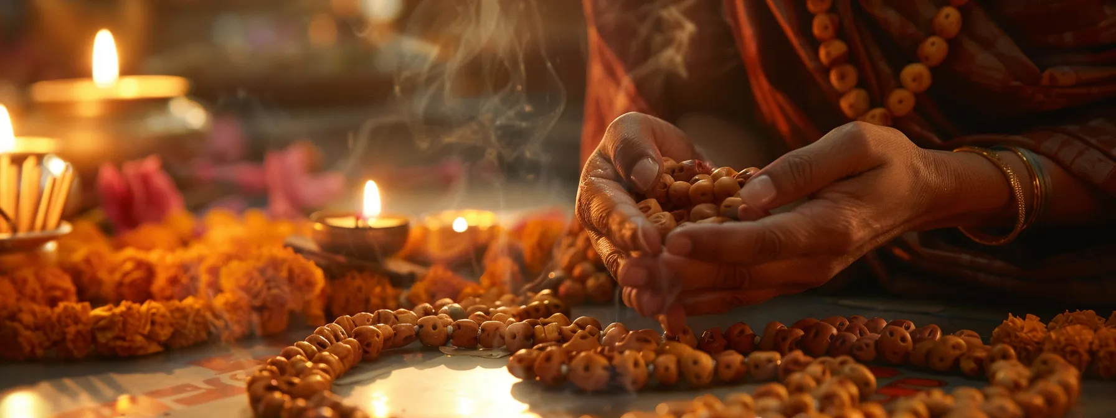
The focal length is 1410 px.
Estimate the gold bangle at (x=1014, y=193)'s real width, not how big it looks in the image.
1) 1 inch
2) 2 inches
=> 2) 2 inches
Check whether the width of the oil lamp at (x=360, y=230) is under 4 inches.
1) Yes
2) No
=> 1) Yes
